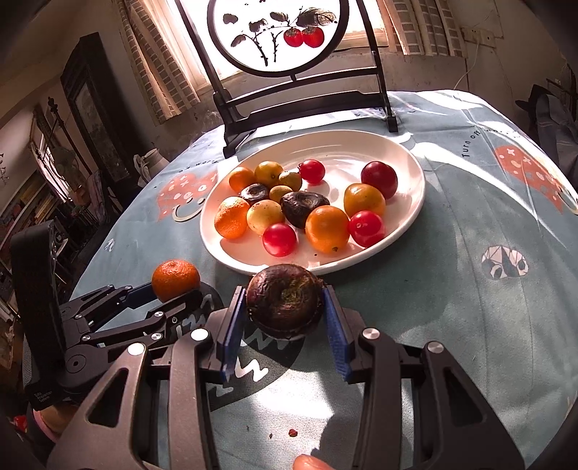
<question>Where along the depth axis is pixel column 214, row 306, counting from the camera in metres?</question>
<answer>0.197 m</answer>
<question>Pixel column 401, row 255 or pixel column 297, row 323, which one's closer?</question>
<answer>pixel column 297, row 323</answer>
<question>Using depth, how far is pixel column 241, row 125 from pixel column 152, row 404 in metres?</question>
<answer>0.520 m</answer>
